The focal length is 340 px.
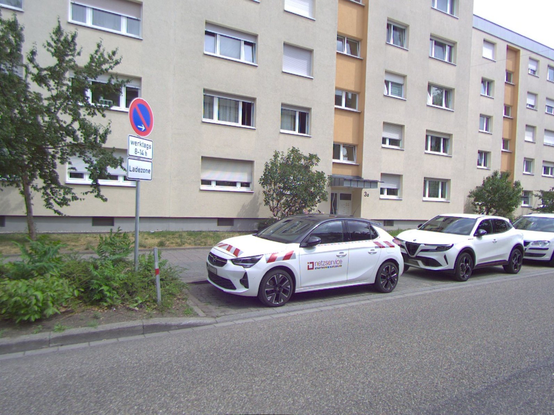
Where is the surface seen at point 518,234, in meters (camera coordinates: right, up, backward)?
(6.90, -0.75, -10.05)

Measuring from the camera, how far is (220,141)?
1474 centimetres

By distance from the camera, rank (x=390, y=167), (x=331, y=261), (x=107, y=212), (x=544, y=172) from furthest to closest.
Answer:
(x=544, y=172), (x=390, y=167), (x=107, y=212), (x=331, y=261)

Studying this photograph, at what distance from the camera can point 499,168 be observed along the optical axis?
99.1 ft

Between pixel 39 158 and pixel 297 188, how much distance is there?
28.5ft

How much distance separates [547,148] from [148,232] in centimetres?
3694

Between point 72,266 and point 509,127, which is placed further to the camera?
point 509,127

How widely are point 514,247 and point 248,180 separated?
10101mm

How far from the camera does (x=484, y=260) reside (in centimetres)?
916

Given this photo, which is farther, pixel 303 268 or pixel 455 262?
pixel 455 262

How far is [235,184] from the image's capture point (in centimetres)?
1539

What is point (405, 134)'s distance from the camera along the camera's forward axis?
20246 mm

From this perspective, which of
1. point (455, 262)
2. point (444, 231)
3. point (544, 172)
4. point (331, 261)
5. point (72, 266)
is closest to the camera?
point (72, 266)

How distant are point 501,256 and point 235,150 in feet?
34.1

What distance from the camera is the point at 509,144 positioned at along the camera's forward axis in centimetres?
3027

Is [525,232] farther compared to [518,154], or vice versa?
[518,154]

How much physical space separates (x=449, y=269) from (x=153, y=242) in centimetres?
819

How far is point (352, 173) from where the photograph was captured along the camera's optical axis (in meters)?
18.8

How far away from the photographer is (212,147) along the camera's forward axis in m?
14.6

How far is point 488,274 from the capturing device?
900cm

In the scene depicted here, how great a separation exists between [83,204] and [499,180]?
2646 centimetres

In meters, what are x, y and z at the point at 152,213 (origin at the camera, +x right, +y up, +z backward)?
(-5.02, -0.23, -13.49)

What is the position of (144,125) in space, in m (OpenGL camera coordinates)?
(-2.25, 1.35, -5.71)
